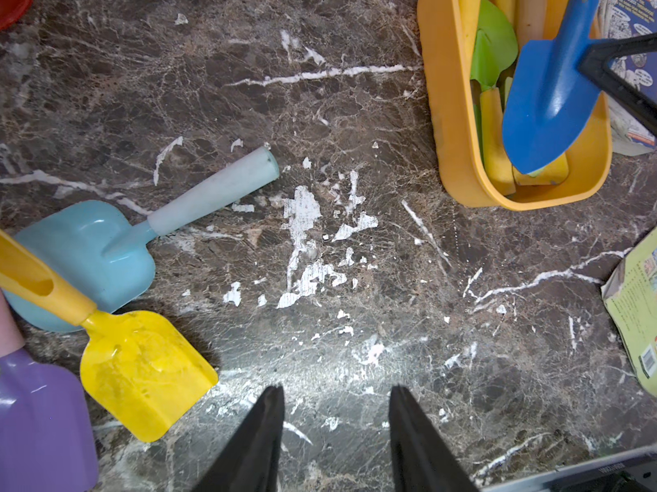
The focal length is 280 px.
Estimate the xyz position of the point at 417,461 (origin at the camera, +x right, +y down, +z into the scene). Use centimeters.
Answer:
(2.3, 5.3, 7.1)

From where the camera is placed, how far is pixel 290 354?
0.812 feet

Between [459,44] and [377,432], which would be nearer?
[459,44]

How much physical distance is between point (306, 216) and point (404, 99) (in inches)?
5.99

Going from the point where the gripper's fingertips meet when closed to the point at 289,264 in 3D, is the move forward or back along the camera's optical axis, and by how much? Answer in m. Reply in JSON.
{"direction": "forward", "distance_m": 0.153}

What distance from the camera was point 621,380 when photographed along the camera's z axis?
35.4 cm

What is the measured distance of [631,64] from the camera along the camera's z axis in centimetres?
32.1

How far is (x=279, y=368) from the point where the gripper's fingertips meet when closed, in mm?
165

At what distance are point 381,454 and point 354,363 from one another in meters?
0.09

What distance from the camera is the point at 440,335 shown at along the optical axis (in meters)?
0.29

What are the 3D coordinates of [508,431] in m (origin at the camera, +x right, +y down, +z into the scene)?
(0.204, 0.196, 0.307)

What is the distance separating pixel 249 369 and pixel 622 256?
1.581ft

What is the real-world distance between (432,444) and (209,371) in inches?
7.97

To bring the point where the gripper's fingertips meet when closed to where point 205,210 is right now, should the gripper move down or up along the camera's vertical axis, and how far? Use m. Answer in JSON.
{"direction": "up", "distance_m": 0.075}

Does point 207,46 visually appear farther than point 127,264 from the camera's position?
Yes

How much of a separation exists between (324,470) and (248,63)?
0.35 m

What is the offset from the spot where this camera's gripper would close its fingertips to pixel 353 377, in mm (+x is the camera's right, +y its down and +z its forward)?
(21, 67, 167)

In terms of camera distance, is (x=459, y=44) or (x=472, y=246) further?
(x=472, y=246)

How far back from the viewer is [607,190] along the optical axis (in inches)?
13.81

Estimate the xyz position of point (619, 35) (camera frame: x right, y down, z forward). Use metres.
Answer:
(0.344, -0.233, 0.314)

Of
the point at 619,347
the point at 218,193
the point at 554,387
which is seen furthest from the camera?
the point at 619,347

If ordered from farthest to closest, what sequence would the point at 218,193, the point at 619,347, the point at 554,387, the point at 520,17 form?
the point at 619,347 > the point at 554,387 > the point at 520,17 > the point at 218,193

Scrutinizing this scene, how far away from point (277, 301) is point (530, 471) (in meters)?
0.35

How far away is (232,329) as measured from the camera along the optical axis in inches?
9.30

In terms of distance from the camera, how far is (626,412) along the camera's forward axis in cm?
35.6

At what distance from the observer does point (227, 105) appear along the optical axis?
23.7 cm

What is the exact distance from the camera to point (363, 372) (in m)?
0.27
